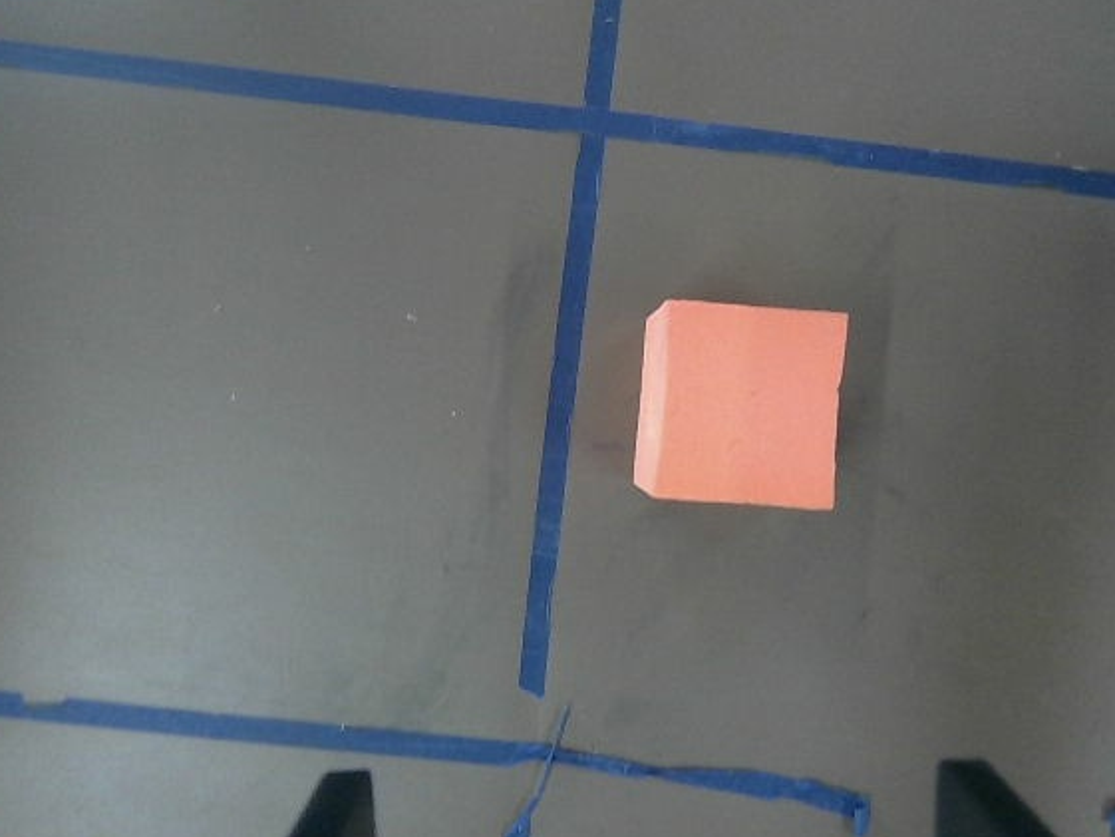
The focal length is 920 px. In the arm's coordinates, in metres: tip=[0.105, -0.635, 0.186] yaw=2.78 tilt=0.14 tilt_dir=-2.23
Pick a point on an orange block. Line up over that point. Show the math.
Orange block: pixel (742, 380)
Where the gripper would land: (596, 623)
Gap right in the image ≈ 0.044 m
Gap up in the image ≈ 0.084 m
Image right, in the arm's axes = (cos(yaw), sin(yaw)) = (cos(2.78), sin(2.78)) = (-0.935, 0.354)
Image up, in the arm's axes = (-sin(yaw), cos(yaw)) = (-0.354, -0.935)
Move = gap right × image right + gap up × image up = 0.044 × (-0.935, 0.354) + 0.084 × (-0.354, -0.935) = (-0.071, -0.063) m
Goal = tip + move = (0.105, -0.635) + (-0.071, -0.063) = (0.034, -0.698) m
Distance to move = √((-0.071)² + (-0.063)²) = 0.095 m
Lined up before moving (within 0.02 m)? 0.095 ≥ 0.02, so no
